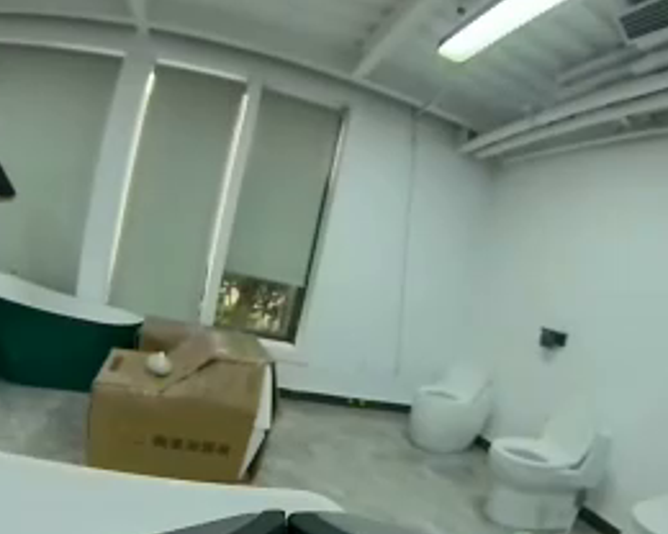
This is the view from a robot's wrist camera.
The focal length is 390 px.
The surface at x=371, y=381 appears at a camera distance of 10.5 ft.
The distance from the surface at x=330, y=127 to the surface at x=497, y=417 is 8.6 ft.
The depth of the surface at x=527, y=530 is 5.6 ft.
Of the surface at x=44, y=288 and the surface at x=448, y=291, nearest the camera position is the surface at x=44, y=288.
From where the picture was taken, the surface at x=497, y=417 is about 9.1 ft away.
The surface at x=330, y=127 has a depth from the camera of 10.3 ft.
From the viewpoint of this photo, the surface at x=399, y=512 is 5.4 ft away.
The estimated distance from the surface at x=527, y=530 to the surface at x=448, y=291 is 6.6 ft.
